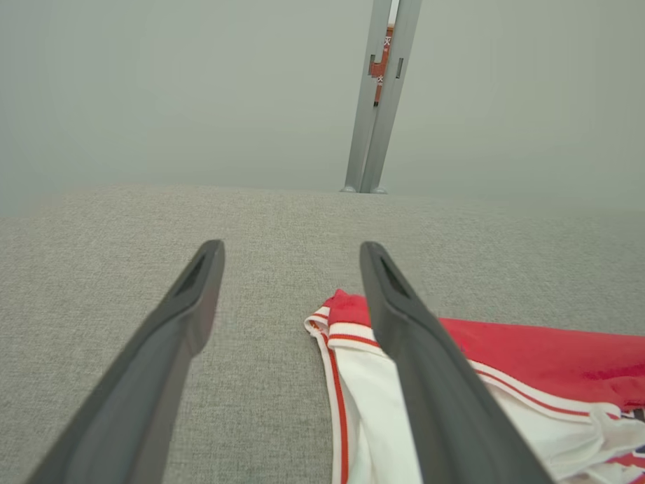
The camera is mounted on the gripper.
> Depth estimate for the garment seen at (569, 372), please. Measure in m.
0.225 m
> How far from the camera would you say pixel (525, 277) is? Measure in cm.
31.6 cm
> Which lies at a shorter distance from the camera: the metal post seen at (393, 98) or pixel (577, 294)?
pixel (577, 294)
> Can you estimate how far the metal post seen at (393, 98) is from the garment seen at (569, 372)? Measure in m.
0.579 m
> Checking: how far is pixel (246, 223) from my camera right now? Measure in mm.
343 mm
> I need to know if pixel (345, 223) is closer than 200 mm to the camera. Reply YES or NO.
NO
